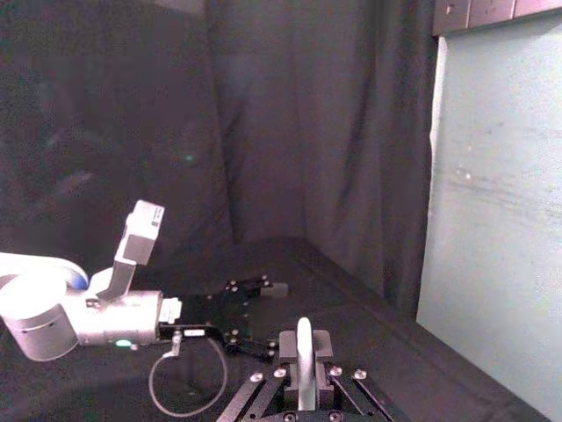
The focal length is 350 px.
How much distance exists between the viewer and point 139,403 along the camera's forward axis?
0.424 m

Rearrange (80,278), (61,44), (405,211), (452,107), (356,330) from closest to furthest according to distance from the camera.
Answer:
(80,278) → (356,330) → (61,44) → (452,107) → (405,211)

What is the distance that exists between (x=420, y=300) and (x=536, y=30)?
2.172 feet

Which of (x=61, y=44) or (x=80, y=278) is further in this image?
(x=61, y=44)

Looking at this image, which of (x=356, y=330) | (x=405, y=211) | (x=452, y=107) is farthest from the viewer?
(x=405, y=211)

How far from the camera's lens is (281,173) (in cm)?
84.7

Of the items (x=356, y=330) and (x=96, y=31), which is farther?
(x=96, y=31)

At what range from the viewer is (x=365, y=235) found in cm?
91.6

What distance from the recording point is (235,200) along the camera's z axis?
0.842 m

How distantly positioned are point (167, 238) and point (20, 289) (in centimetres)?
46.6

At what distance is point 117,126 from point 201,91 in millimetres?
187

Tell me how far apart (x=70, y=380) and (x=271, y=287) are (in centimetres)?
30.3

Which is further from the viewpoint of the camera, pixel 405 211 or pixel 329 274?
pixel 405 211

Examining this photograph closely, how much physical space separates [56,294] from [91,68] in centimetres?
49.6

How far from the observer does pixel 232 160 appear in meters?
0.803

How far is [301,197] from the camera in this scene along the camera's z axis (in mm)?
884

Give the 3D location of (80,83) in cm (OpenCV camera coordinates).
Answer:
(-38.8, -24.9, 66.4)

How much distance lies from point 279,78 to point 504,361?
0.795m

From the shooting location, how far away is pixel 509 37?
0.640m

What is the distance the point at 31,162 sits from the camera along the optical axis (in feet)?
2.247

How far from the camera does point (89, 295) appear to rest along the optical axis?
1.138ft

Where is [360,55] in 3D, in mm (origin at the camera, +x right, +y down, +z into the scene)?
(179, -348, 769)

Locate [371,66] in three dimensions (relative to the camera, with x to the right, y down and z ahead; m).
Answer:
(0.205, -0.328, 0.778)
